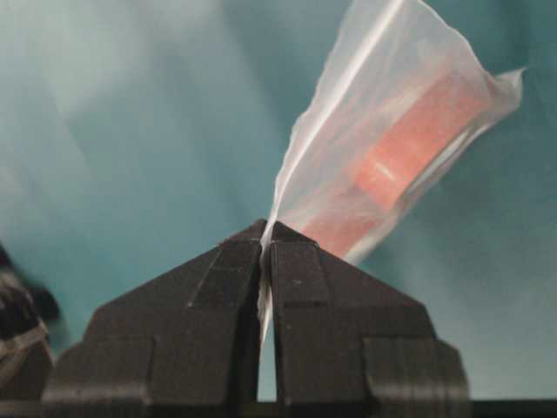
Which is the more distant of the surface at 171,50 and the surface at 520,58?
the surface at 171,50
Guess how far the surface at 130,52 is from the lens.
~383 millimetres
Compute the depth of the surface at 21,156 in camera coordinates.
~443 millimetres
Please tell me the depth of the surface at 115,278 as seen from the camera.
~426 millimetres
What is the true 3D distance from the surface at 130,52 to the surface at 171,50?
~33 millimetres
